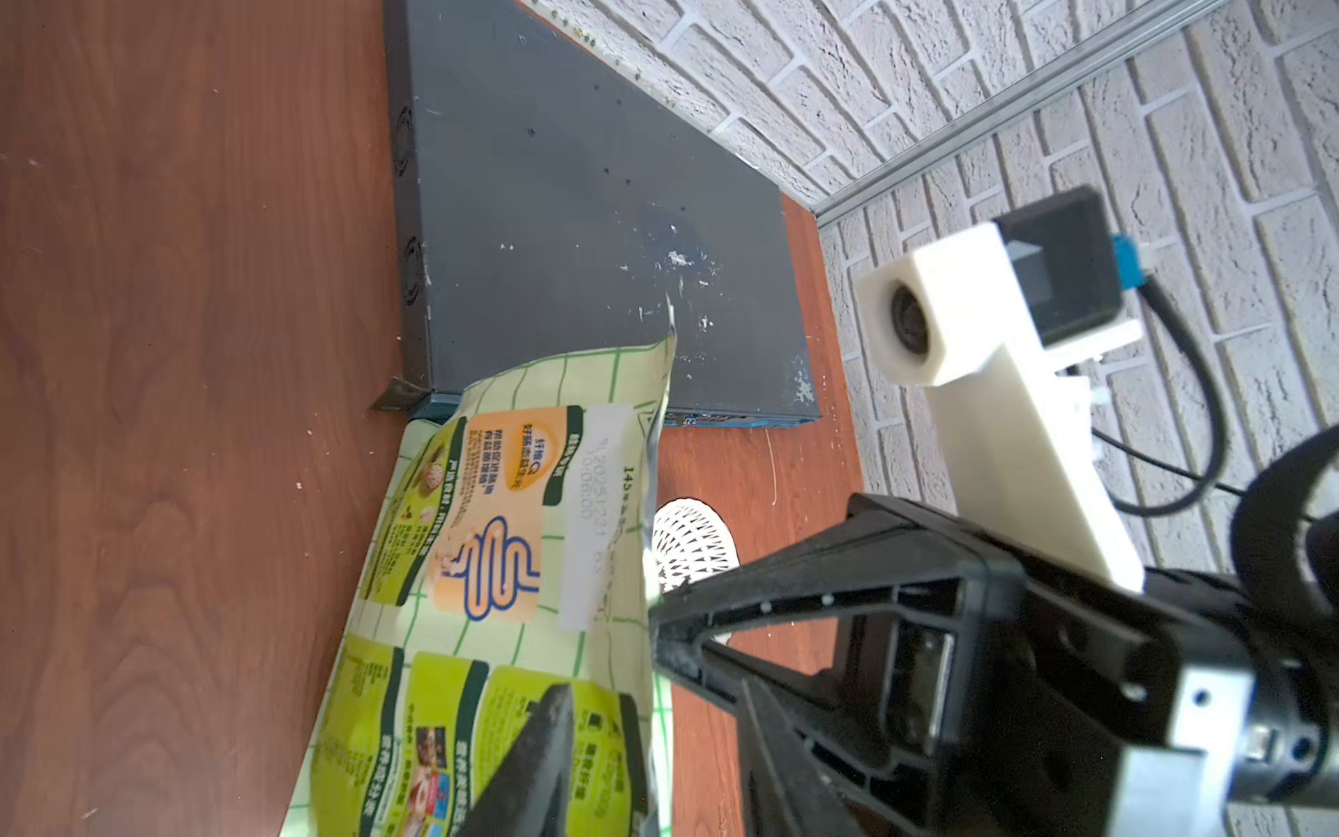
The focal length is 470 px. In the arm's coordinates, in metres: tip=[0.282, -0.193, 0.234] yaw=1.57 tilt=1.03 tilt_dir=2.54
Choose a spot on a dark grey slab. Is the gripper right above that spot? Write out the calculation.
Dark grey slab: pixel (574, 207)
Spot straight below the gripper: (493, 662)
Error right in the picture ~ 0.075 m
Error up in the picture ~ 0.271 m
Picture right, in the arm's axes = (cos(yaw), sin(yaw)) = (cos(1.57), sin(1.57)) = (0.001, 1.000)
Picture up, in the arm's axes = (-sin(yaw), cos(yaw)) = (-1.000, 0.001)
Move = error right * picture right + error up * picture up = 0.075 * (0.001, 1.000) + 0.271 * (-1.000, 0.001) = (-0.271, 0.075) m
New position = tip + move = (0.282, -0.193) + (-0.271, 0.075) = (0.011, -0.118) m
Distance to move = sqrt((-0.271)**2 + 0.075**2) = 0.281 m
Lined up (within 0.02 m)? 0.281 >= 0.02, so no
